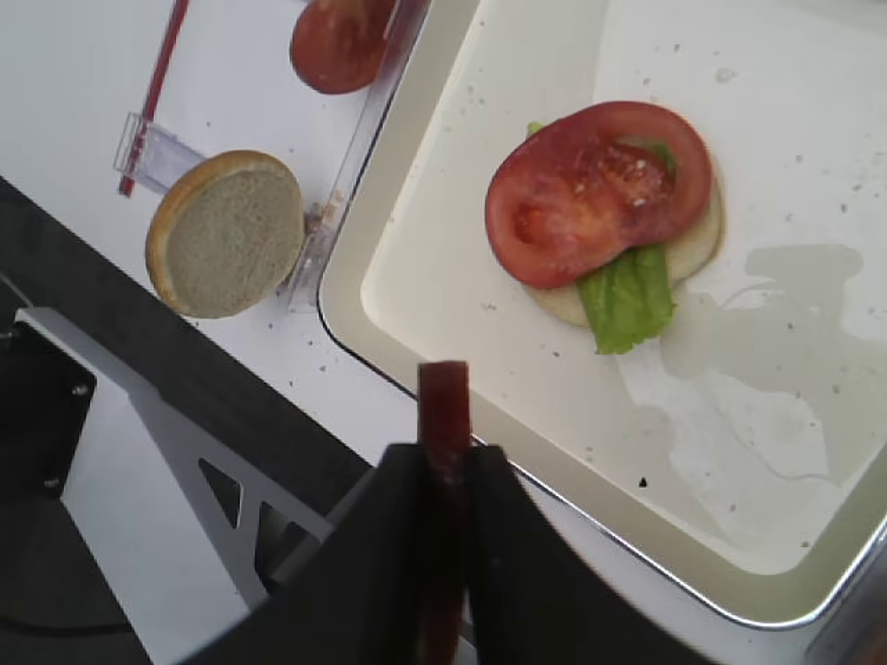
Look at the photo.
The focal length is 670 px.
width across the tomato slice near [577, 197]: 59 millimetres.
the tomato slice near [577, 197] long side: 91 millimetres.
